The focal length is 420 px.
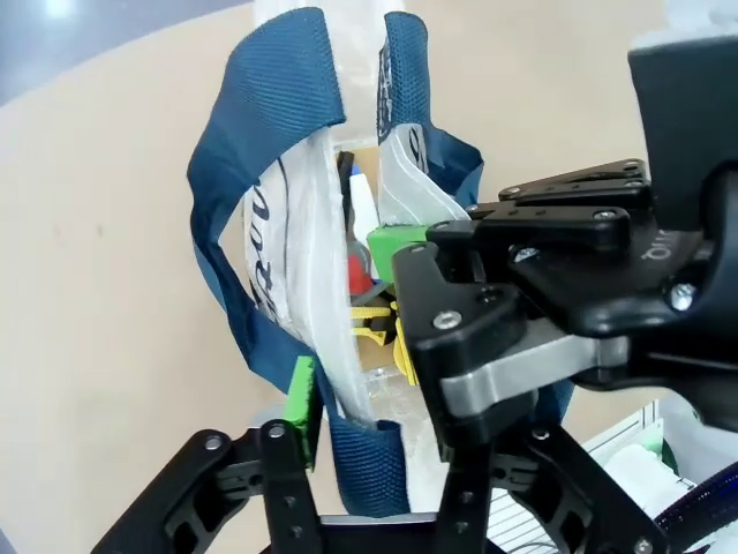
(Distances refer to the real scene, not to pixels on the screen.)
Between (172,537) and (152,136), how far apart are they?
0.379 meters

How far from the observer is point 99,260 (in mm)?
354

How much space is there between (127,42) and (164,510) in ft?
1.471

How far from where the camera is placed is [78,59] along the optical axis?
32.7 centimetres

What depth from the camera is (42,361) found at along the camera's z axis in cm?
34.9

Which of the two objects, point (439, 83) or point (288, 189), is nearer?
point (288, 189)

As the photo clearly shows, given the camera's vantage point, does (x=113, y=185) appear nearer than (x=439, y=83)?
Yes

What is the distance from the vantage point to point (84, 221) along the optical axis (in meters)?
0.348

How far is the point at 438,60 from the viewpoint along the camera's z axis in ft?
1.275

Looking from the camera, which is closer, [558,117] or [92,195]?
[92,195]

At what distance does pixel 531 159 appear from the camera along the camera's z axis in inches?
16.26

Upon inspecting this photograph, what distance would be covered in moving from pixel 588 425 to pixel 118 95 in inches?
25.88

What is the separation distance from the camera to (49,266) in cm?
34.4

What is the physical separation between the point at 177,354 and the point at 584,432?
0.480 meters

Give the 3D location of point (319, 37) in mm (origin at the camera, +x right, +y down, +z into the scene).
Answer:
(-14, -70, 106)

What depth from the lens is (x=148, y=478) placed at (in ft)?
1.243

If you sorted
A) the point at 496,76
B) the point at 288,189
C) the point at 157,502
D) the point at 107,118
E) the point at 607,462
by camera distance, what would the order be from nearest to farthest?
the point at 157,502 → the point at 288,189 → the point at 107,118 → the point at 496,76 → the point at 607,462

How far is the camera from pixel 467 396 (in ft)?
0.271

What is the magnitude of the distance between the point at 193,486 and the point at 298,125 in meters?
0.103

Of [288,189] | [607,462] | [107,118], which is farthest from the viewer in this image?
[607,462]

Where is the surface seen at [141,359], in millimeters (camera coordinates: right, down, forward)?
(-226, 76, 369)

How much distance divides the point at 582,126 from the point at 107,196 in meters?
0.520

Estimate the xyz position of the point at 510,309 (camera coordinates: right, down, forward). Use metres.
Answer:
(0.030, 0.006, 0.085)
